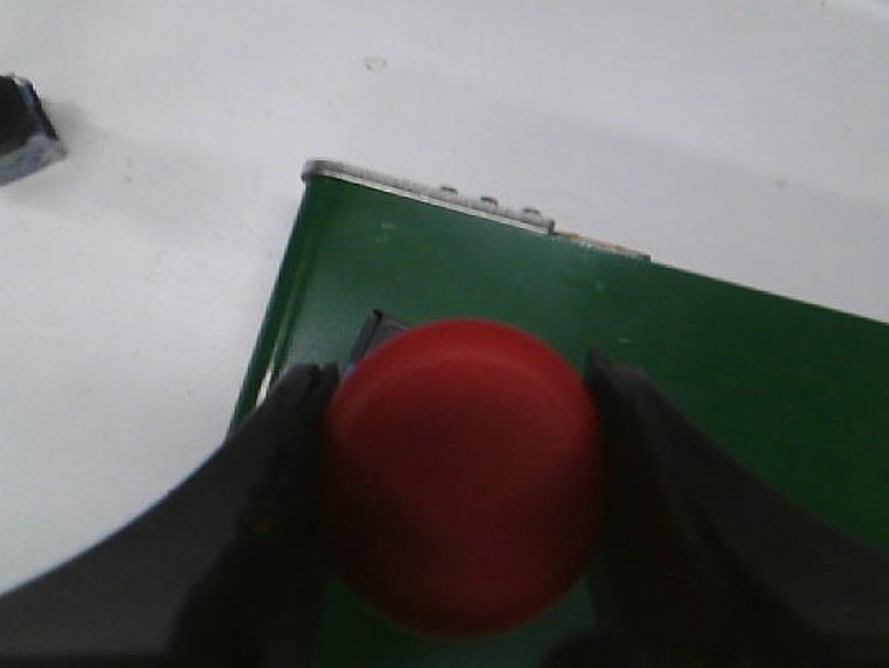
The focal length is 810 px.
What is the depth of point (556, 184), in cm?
33.3
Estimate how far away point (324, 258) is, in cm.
24.3
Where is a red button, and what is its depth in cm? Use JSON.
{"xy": [463, 468], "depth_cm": 10.5}
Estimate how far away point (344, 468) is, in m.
0.106
